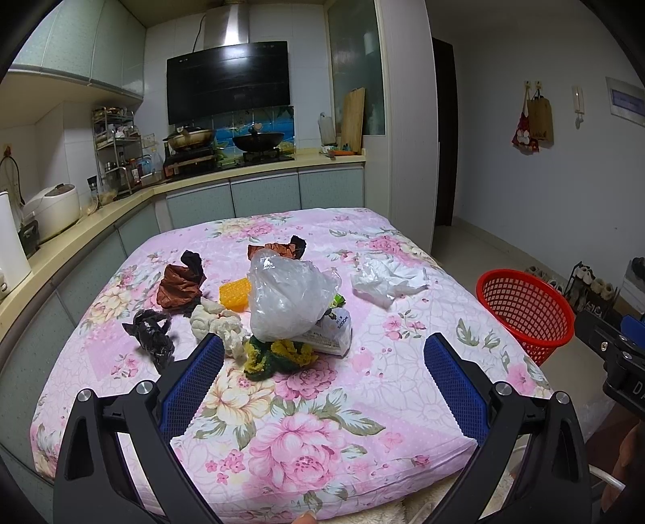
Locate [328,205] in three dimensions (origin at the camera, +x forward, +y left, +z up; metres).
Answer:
(1.376, -0.037, 0.353)

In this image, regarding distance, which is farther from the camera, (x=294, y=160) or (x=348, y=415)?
(x=294, y=160)

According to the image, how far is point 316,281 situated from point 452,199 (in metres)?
2.645

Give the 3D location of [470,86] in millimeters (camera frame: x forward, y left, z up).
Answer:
(1572, -1417, 1727)

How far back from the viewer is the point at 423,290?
1.067ft

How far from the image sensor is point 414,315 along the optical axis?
0.949ft

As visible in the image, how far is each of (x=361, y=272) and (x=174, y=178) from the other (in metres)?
1.406

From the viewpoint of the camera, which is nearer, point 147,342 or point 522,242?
point 147,342

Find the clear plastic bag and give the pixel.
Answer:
[288,300]

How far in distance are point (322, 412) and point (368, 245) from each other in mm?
327

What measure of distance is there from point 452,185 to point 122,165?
283.5cm

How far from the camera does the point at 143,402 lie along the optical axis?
5.3 cm

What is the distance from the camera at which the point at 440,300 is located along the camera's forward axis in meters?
0.304

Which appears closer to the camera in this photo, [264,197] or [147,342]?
[147,342]

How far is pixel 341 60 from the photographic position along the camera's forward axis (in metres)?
1.239

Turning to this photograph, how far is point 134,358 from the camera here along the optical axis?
0.760ft

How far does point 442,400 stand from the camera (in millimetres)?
182

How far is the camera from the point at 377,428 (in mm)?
170
